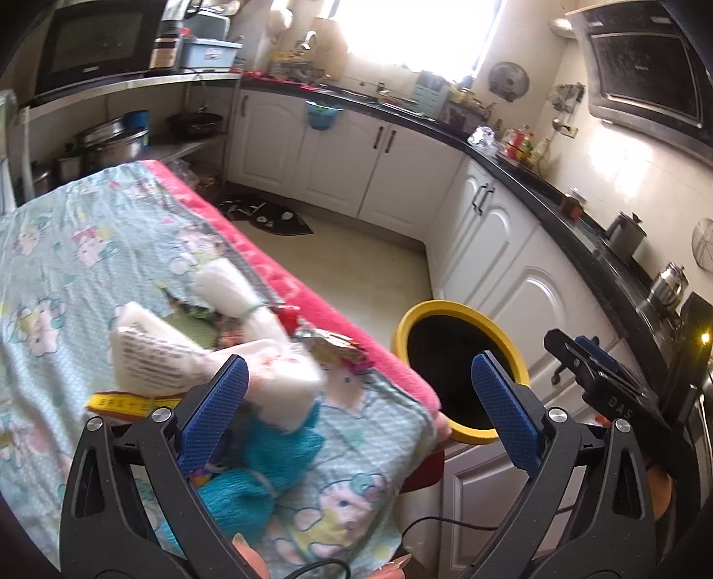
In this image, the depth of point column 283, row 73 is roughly 1.38 metres.
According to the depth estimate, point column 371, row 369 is 0.28 metres from the camera.
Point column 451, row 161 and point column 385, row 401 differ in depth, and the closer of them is point column 385, row 401.
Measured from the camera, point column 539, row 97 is 1.27 metres away.
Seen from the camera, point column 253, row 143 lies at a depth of 1.32 metres.
